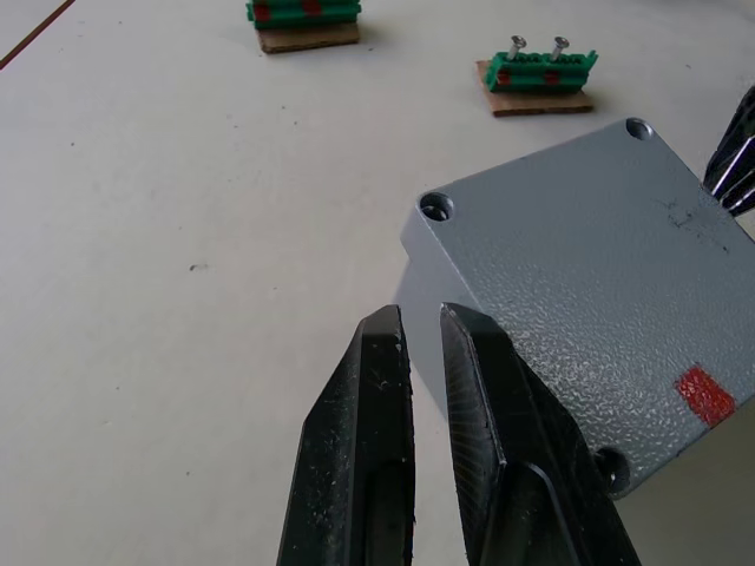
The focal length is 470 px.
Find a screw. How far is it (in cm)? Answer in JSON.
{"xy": [562, 41], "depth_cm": 19.4}
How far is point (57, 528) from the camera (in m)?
0.114
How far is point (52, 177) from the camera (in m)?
0.155
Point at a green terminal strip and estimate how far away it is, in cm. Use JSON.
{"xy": [531, 71], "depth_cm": 19.9}
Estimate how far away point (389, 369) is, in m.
0.072
